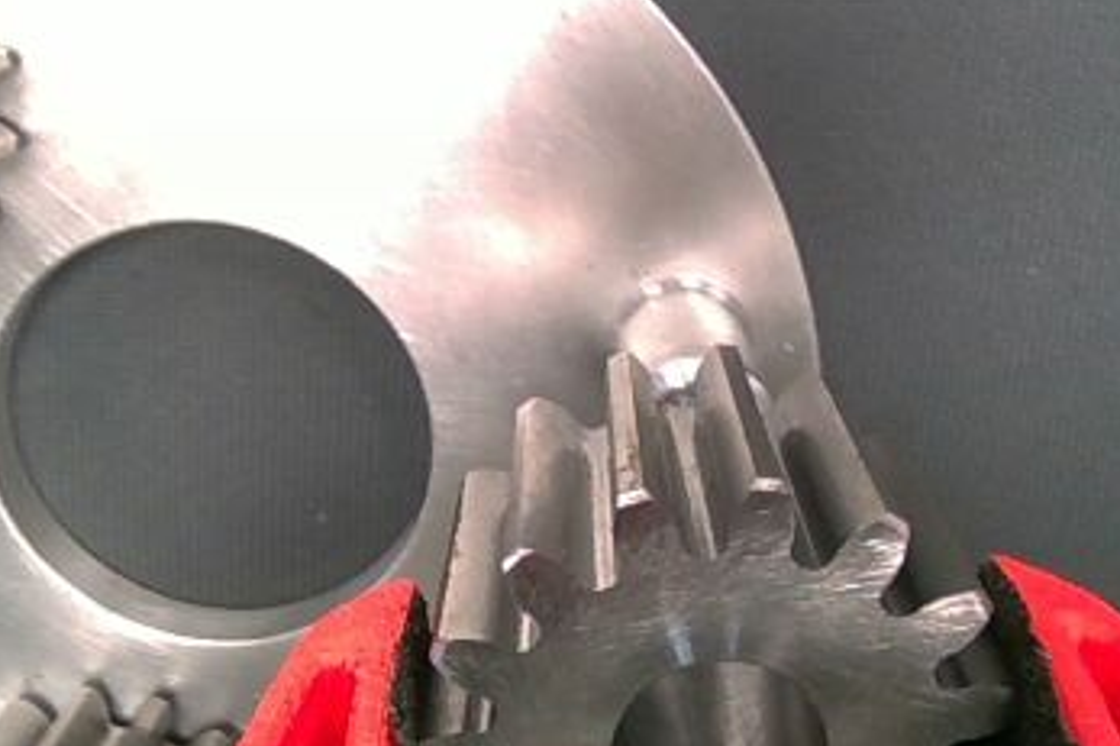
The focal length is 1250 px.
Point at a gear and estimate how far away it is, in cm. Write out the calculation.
Location: (705, 725)
Edge pixels: (440, 640), (1006, 695)
Span in the image = sqrt((1006 - 440)^2 + (695 - 640)^2) = 569 px
Actual span: about 3.9 cm
Distance from the camera = focal length * actual span / span in the image = 1250 * 3.9 / 569 = 8.6 cm
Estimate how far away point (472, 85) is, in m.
0.128
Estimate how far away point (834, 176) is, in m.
0.137
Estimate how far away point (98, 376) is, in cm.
14.3
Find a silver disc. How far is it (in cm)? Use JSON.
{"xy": [298, 30], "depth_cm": 12.6}
